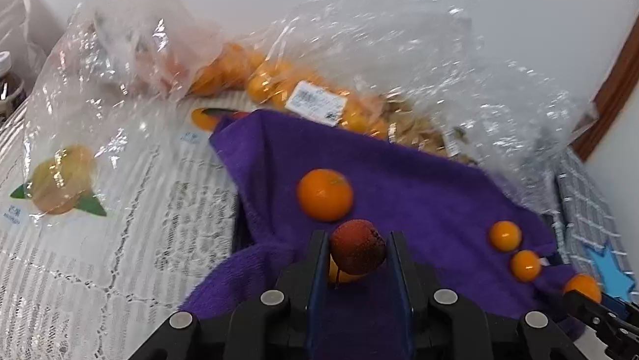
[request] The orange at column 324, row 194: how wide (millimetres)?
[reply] roughly 41 millimetres
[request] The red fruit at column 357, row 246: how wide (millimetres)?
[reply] roughly 21 millimetres
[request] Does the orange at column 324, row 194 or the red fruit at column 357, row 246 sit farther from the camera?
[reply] the orange
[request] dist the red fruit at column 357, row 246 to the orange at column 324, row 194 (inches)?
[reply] roughly 4.1 inches
